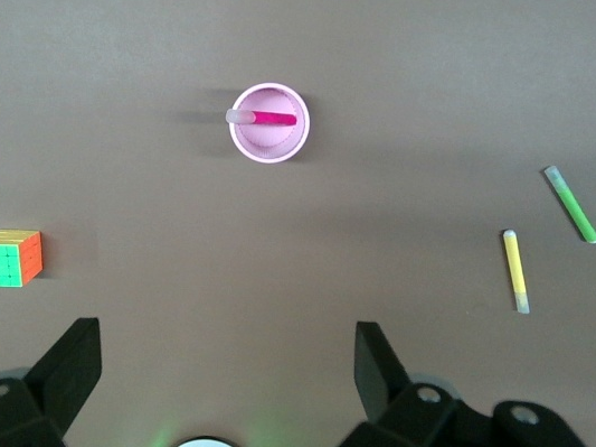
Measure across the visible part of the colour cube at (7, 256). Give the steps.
Actual span ≈ 7.7 cm
Endpoints: (7, 230), (7, 286)
Span in pixels = 286 − 230 = 56 px
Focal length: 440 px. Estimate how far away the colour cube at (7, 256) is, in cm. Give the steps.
Depth = focal length × actual span / span in pixels = 440 × 7.7 / 56 = 60.5 cm
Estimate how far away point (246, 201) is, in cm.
60.8
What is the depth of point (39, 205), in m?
0.608
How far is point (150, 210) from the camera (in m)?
0.610
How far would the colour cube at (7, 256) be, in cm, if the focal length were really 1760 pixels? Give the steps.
Depth = focal length × actual span / span in pixels = 1760 × 7.7 / 56 = 242.0 cm
